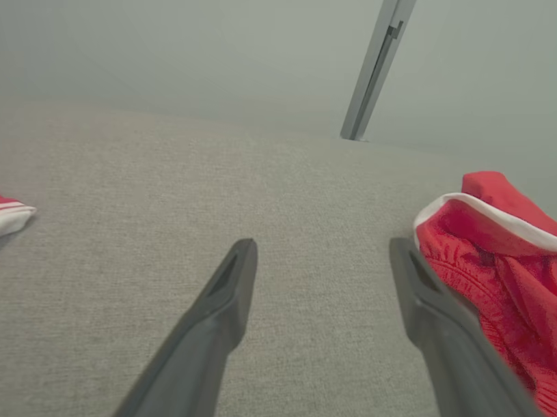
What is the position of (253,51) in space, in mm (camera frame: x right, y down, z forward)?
(-46, -296, 642)

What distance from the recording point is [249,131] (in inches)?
17.13

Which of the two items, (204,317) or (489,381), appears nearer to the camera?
(489,381)

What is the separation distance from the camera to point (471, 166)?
0.495 metres

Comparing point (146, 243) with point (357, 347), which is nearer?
point (357, 347)

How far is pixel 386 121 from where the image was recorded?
78.9cm

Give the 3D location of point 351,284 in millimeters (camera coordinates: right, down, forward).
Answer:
(55, 58, 247)

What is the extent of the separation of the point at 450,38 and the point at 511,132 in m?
0.353

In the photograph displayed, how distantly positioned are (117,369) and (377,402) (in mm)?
142

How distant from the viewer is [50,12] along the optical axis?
1.855 feet

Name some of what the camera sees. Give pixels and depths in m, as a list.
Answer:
- garment (542,305): 0.194 m

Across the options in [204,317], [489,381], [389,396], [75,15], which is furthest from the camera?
[75,15]

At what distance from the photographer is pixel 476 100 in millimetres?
767

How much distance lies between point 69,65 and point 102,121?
32.7cm

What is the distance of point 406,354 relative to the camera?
0.213m

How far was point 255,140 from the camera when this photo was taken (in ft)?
1.358

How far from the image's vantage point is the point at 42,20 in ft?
1.872

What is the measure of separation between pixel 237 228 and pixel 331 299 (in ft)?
0.303
